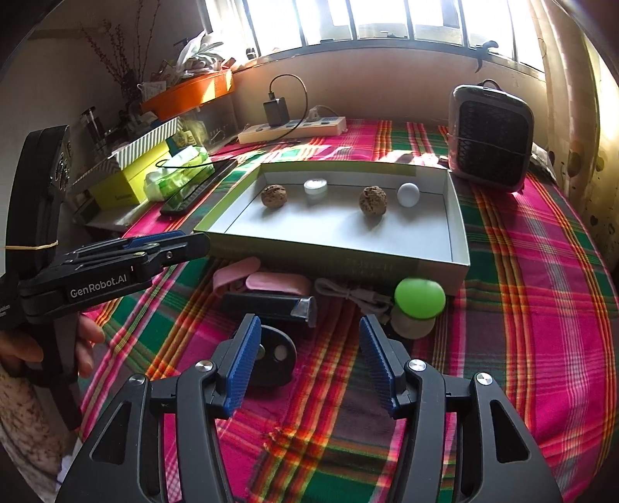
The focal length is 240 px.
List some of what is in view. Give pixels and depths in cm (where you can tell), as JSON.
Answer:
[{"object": "black stapler-like case", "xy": [269, 306], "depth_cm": 15.4}, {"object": "grey cable", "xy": [352, 296]}]

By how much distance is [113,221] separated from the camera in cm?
41.0

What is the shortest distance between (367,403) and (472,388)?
3.11 inches

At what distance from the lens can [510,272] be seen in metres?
0.157

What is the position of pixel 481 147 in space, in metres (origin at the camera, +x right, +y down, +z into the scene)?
(0.211, -0.136, 0.207)

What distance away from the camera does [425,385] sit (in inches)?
2.50

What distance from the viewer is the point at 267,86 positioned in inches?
21.39

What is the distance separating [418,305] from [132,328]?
0.858 feet

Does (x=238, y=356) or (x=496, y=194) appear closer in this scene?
(x=238, y=356)

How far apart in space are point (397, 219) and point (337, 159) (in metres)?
0.179

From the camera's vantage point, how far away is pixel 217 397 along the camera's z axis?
0.065 meters

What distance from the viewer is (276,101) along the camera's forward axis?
0.439 m

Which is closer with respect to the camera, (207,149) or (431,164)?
(431,164)

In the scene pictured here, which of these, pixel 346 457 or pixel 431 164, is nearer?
pixel 346 457

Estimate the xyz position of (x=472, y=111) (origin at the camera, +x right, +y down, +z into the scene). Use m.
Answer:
(0.192, -0.174, 0.188)

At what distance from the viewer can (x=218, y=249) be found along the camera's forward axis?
22.3cm

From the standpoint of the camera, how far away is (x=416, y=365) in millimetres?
74

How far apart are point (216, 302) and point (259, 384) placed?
0.090 meters
